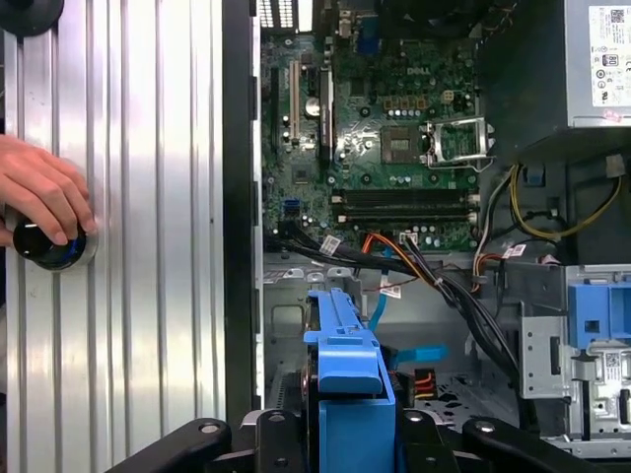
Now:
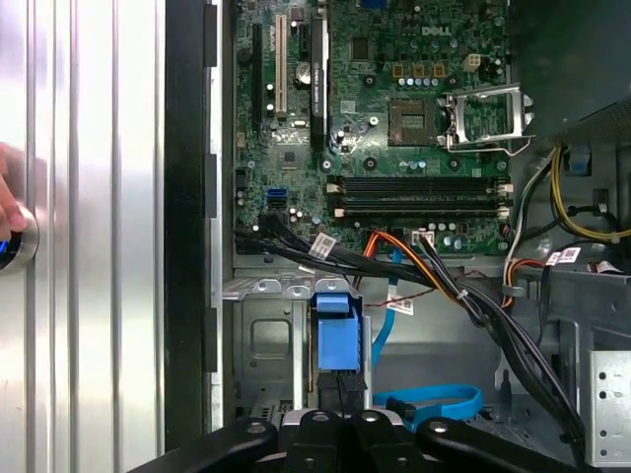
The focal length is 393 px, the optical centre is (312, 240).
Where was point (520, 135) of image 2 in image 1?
[484, 156]
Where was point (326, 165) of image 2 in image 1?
[331, 180]
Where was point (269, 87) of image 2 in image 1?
[285, 118]
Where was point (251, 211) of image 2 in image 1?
[271, 218]
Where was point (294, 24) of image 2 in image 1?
[304, 67]
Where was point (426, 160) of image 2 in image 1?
[411, 175]
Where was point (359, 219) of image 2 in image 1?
[358, 223]
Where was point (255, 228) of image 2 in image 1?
[275, 231]
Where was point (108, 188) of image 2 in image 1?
[154, 200]
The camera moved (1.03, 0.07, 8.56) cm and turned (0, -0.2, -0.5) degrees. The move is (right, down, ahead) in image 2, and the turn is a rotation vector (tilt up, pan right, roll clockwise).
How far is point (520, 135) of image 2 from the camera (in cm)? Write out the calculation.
In image 1: (484, 156)
Lens distortion: small
Without the rotation = (484, 156) rotated by (0, 0.2, 0.5) degrees = (486, 157)
Disparity in x = 486 - 520 = -34 px
Pixels from centre = 486 - 312 = 174 px
Depth = (focal length * move right - pixels from centre * move ahead) / disparity = (393 * 1.03 - 174 * 8.56) / (-34) = (404.79 - 1489.44) / (-34) = -1084.65 / (-34) = 31.9 cm
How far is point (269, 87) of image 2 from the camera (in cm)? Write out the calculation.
In image 1: (285, 118)
Lens distortion: small
Without the rotation = (285, 118) rotated by (0, 0.2, 0.5) degrees = (287, 118)
Disparity in y = 118 - 87 = 31 px
Pixels from centre = 118 - 240 = -122 px
Depth = (focal length * move down - pixels from centre * move ahead) / disparity = (393 * 0.07 - (-122) * 8.56) / 31 = (27.51 - (-1044.32)) / 31 = 1071.83 / 31 = 34.6 cm
